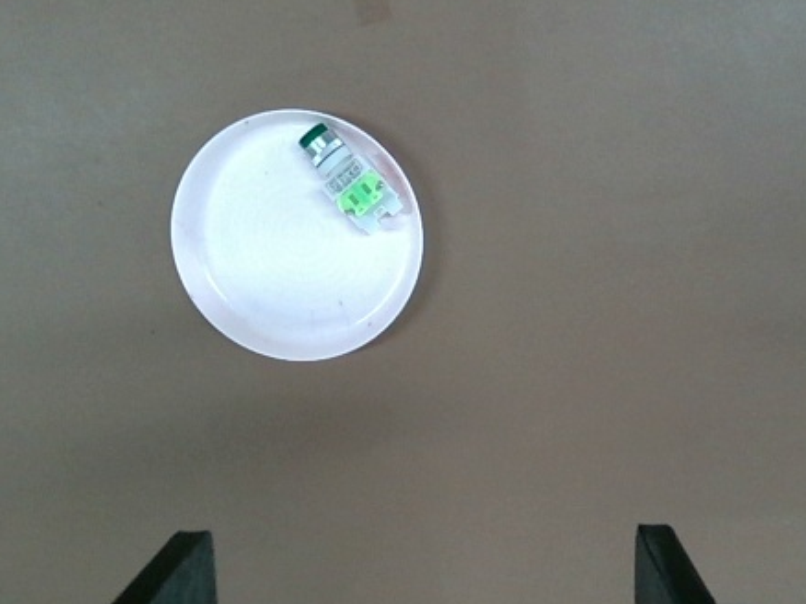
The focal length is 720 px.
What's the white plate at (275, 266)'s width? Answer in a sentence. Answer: The true width of the white plate at (275, 266) is 186 mm.
